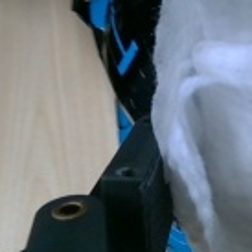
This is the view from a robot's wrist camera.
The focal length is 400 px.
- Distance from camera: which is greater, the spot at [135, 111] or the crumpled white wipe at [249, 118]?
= spot at [135, 111]
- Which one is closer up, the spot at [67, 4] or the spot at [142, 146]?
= spot at [142, 146]
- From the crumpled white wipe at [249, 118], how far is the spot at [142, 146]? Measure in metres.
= 0.024
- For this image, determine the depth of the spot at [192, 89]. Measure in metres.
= 0.067
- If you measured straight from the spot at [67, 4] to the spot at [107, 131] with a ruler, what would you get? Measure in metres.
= 0.108
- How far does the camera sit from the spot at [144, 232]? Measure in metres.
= 0.071
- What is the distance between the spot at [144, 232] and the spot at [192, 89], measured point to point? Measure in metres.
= 0.026
